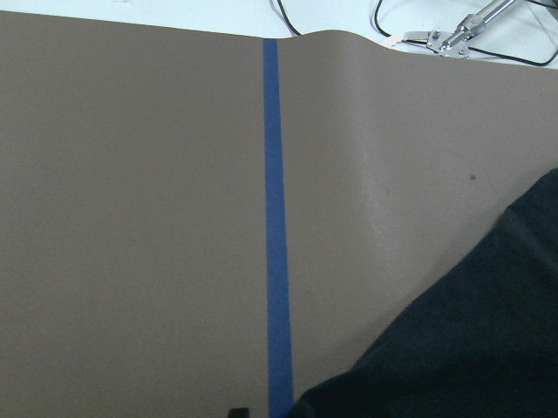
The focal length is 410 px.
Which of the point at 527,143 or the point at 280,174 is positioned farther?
the point at 527,143

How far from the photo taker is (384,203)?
0.734 feet

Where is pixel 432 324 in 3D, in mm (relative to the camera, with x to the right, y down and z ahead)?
(68, 50, 181)

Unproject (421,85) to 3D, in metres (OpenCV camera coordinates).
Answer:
(0.099, -0.088, 0.284)

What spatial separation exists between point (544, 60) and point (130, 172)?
0.55m

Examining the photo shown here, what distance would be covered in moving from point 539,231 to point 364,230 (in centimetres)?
9.8

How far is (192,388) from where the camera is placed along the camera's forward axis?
160 mm

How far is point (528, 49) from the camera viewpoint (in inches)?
20.95

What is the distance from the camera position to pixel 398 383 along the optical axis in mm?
164

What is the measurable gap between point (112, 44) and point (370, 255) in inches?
8.27

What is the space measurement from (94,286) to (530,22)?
0.66 metres

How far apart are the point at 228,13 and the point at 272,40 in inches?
9.24

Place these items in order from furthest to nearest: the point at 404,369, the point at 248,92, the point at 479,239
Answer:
the point at 248,92 → the point at 479,239 → the point at 404,369

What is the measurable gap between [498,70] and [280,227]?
22.7cm

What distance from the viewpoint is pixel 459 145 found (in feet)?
0.84

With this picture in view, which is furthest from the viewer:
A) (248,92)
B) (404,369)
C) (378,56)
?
(378,56)

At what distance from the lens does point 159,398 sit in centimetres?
15.7

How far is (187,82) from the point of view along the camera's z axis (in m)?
0.25

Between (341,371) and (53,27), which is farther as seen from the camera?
(53,27)

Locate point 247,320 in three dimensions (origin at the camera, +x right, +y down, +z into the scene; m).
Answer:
(-0.014, 0.048, 0.178)

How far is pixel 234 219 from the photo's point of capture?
8.06 inches

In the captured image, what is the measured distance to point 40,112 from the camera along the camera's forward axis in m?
0.23

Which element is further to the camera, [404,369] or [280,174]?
[280,174]
